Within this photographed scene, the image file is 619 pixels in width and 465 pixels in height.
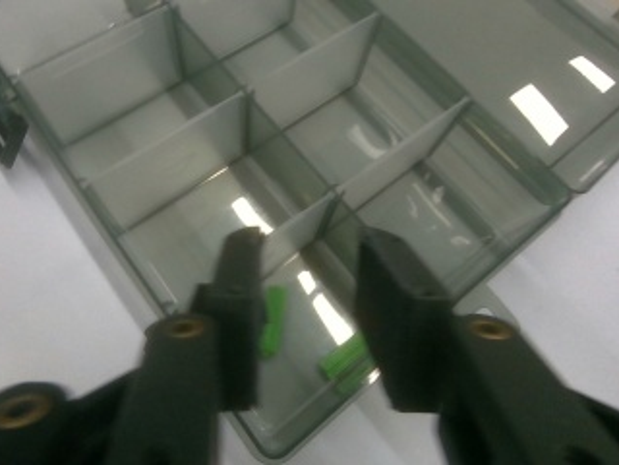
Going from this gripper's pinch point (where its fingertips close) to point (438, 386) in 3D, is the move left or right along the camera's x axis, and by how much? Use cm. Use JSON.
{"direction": "right", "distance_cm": 2.3}

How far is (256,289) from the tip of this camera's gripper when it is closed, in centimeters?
3.8

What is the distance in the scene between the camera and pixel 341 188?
0.14 meters

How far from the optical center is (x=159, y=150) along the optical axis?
134 millimetres

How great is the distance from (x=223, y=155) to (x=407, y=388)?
0.394ft

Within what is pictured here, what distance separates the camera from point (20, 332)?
14.3 centimetres

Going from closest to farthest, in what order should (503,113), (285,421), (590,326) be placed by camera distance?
1. (285,421)
2. (590,326)
3. (503,113)

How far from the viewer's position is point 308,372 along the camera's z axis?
15.3 centimetres

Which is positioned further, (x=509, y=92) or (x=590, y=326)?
(x=509, y=92)

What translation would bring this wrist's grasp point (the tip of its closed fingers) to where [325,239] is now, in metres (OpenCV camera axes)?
(0.007, -0.004, 0.052)

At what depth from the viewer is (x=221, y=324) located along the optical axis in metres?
0.07

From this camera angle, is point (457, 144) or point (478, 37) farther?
point (478, 37)

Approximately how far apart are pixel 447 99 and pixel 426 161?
0.098ft

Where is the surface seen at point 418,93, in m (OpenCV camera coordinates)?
(0.050, -0.064, 0.201)

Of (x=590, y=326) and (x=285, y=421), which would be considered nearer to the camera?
(x=285, y=421)

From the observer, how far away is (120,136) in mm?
175

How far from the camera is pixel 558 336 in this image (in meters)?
0.17

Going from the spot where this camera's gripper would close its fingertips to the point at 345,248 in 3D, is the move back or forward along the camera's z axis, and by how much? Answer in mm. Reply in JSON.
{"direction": "forward", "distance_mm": 44}

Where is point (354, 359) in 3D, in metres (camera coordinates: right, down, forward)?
(0.016, 0.044, 0.149)

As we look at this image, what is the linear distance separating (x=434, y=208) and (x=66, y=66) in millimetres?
152

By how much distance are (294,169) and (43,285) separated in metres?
0.10

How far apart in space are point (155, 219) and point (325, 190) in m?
0.07

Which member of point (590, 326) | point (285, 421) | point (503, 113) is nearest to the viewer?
point (285, 421)

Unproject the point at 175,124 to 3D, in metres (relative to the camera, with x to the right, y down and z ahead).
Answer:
(-0.059, -0.047, 0.180)

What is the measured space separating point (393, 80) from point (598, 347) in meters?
0.14

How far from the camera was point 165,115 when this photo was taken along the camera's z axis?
181mm

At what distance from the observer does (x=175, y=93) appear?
0.18 m
